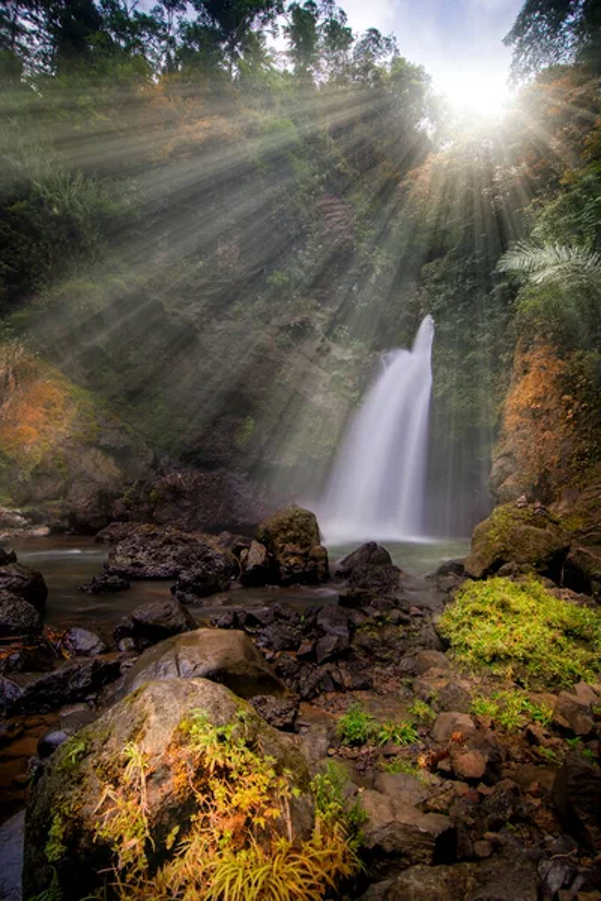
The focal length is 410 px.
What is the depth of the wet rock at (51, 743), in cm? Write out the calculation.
Edge pixels: (38, 758), (66, 731)
Actual span ≈ 32.8 cm
Apparent span = sqrt((66 - 38)^2 + (758 - 731)^2) = 39 px
Depth = focal length * actual span / apparent span = 410 * 32.8 / 39 = 344.8 cm
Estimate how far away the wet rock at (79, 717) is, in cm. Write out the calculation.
Edge pixels: (59, 729), (92, 707)
Actual span ≈ 37.7 cm
Apparent span = sqrt((92 - 59)^2 + (729 - 707)^2) = 40 px
Depth = focal length * actual span / apparent span = 410 * 37.7 / 40 = 386.4 cm
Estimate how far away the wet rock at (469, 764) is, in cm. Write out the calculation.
Edge pixels: (450, 763), (487, 763)
Actual span ≈ 27.5 cm
Apparent span = 487 - 450 = 37 px
Depth = focal length * actual span / apparent span = 410 * 27.5 / 37 = 304.7 cm
